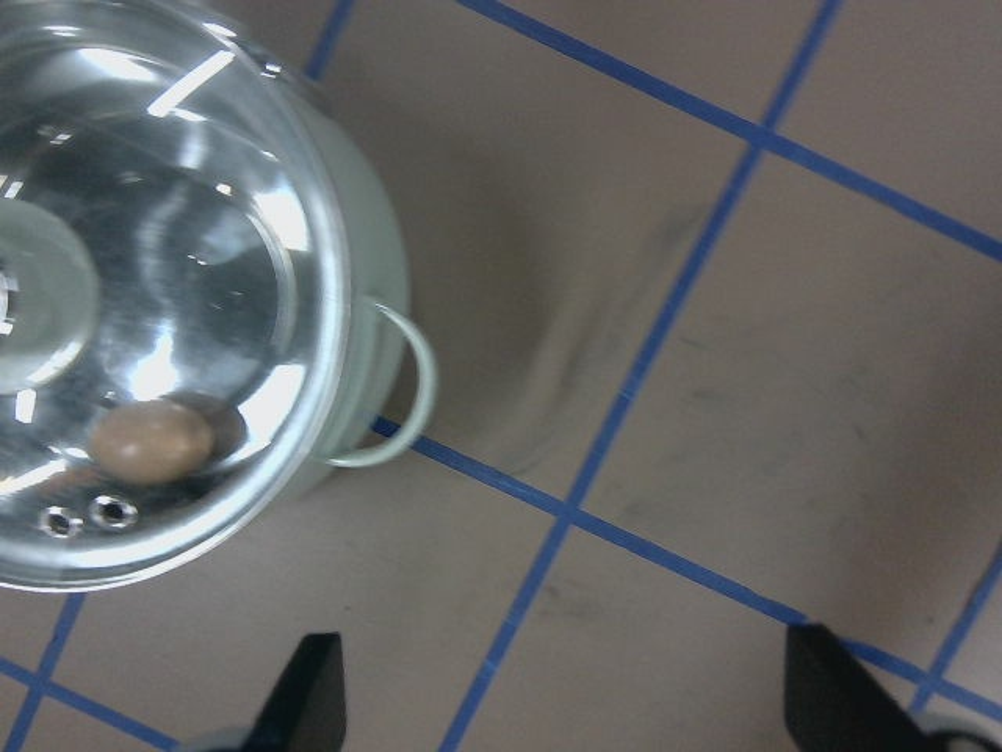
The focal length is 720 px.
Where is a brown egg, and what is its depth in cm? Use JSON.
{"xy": [154, 442], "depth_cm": 33.3}
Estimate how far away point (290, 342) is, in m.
0.360
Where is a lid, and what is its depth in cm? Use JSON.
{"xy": [176, 259], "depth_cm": 36.3}
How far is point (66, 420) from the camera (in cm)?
34.5
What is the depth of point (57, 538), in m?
0.308
